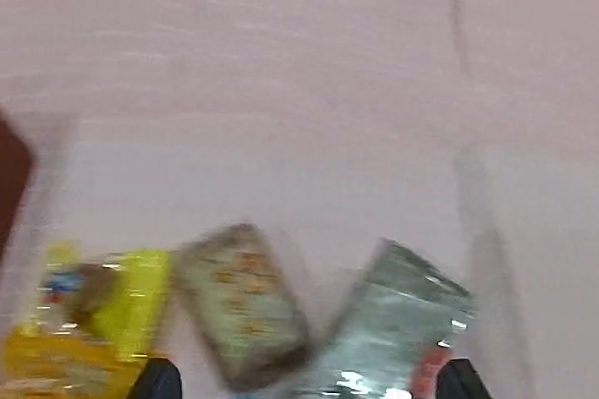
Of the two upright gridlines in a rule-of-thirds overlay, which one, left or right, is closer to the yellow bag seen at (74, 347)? Left.
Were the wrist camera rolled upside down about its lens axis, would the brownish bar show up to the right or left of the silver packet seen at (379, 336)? Right.
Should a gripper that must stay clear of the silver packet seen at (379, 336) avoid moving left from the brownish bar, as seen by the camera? No.
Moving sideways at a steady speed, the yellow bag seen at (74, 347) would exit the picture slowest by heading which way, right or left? Right.
